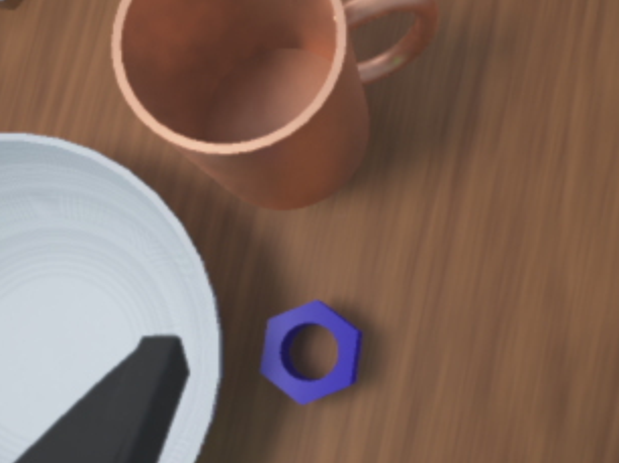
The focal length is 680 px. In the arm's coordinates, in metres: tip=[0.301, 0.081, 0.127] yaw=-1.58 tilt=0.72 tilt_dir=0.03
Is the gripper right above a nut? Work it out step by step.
Nut: pixel (282, 358)
Going straight down, the gripper lands at: (440, 349)
Gap right in the picture ≈ -0.067 m
Gap up in the picture ≈ -0.003 m
Picture right, in the arm's axes = (cos(yaw), sin(yaw)) = (cos(-1.58), sin(-1.58)) = (-0.009, -1.000)
Picture up, in the arm's axes = (-sin(yaw), cos(yaw)) = (1.000, -0.009)
Move = gap right * picture right + gap up * picture up = -0.067 * (-0.009, -1.000) + (-0.003) * (1.000, -0.009) = (-0.002, 0.067) m
Target = tip + move = (0.301, 0.081) + (-0.002, 0.067) = (0.299, 0.148) m
Length of the move = sqrt((-0.002)^2 + 0.067^2) = 0.067 m
Lined up (within 0.02 m)? 0.067 >= 0.02, so no
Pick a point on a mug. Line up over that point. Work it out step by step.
Mug: pixel (257, 61)
Going straight down, the gripper lands at: (440, 349)
Gap right in the picture ≈ -0.081 m
Gap up in the picture ≈ 0.135 m
Picture right, in the arm's axes = (cos(yaw), sin(yaw)) = (cos(-1.58), sin(-1.58)) = (-0.009, -1.000)
Picture up, in the arm's axes = (-sin(yaw), cos(yaw)) = (1.000, -0.009)
Move = gap right * picture right + gap up * picture up = -0.081 * (-0.009, -1.000) + 0.135 * (1.000, -0.009) = (0.136, 0.080) m
Target = tip + move = (0.301, 0.081) + (0.136, 0.080) = (0.437, 0.161) m
Length of the move = sqrt(0.136^2 + 0.080^2) = 0.158 m
Already lined up (within 0.02 m)? 0.158 >= 0.02, so no
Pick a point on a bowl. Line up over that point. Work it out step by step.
Bowl: pixel (19, 320)
Going straight down, the gripper lands at: (440, 349)
Gap right in the picture ≈ -0.191 m
Gap up in the picture ≈ 0.016 m
Picture right, in the arm's axes = (cos(yaw), sin(yaw)) = (cos(-1.58), sin(-1.58)) = (-0.009, -1.000)
Picture up, in the arm's axes = (-sin(yaw), cos(yaw)) = (1.000, -0.009)
Move = gap right * picture right + gap up * picture up = -0.191 * (-0.009, -1.000) + 0.016 * (1.000, -0.009) = (0.018, 0.191) m
Target = tip + move = (0.301, 0.081) + (0.018, 0.191) = (0.319, 0.272) m
Length of the move = sqrt(0.018^2 + 0.191^2) = 0.192 m
Already lined up (within 0.02 m)? 0.192 >= 0.02, so no
